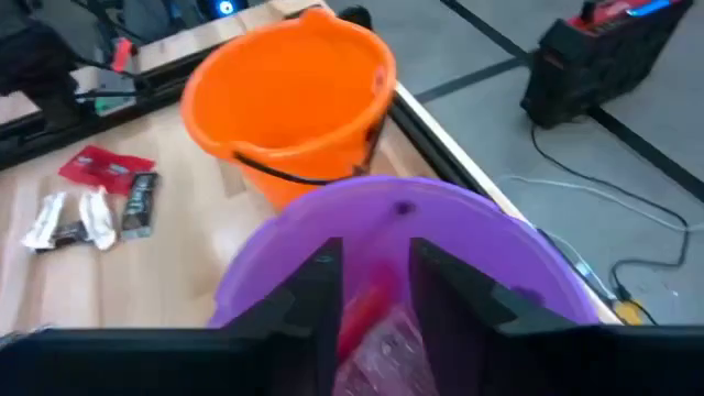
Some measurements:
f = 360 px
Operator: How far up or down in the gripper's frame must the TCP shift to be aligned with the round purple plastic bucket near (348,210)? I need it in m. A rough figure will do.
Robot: 0.03 metres down.
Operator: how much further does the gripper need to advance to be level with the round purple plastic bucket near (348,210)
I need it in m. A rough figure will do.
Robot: 0.11 metres.
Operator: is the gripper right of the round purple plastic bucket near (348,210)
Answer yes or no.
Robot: Yes.
